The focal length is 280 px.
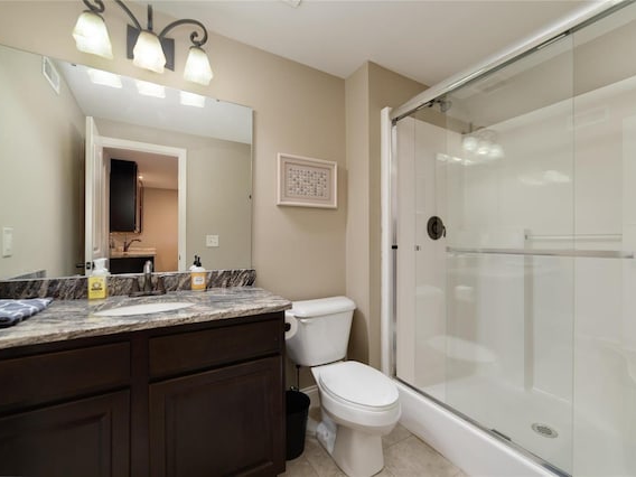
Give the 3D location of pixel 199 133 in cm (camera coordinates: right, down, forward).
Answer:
(-67, -60, 164)

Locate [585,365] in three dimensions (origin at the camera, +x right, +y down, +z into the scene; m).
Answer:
(1.60, 0.76, 1.63)

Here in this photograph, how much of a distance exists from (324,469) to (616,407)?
160cm

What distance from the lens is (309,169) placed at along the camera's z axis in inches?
74.7

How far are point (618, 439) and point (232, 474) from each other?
1.93m

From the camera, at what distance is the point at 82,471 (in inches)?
35.9

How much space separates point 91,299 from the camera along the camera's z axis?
1.34 meters

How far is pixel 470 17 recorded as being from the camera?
149 centimetres

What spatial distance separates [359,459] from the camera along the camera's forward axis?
1.33 m

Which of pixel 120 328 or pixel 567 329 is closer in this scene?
pixel 120 328

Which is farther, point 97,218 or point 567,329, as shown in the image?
point 567,329

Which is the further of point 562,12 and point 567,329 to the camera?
point 567,329

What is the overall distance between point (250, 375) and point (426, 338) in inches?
54.4

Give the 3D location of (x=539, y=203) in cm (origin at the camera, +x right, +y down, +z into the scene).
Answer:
(150, -24, 185)

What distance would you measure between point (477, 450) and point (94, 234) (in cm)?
213

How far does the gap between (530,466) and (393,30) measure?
2.25 metres

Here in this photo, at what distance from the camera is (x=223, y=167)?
5.53 ft

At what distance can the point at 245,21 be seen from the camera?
155 cm

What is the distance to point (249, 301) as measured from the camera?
126 cm

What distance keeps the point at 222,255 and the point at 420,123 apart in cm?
161

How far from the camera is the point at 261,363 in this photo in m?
1.18

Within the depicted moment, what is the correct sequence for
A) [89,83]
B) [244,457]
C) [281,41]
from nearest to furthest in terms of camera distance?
[244,457] → [89,83] → [281,41]

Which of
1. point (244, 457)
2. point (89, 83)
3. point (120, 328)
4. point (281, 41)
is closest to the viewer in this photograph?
point (120, 328)
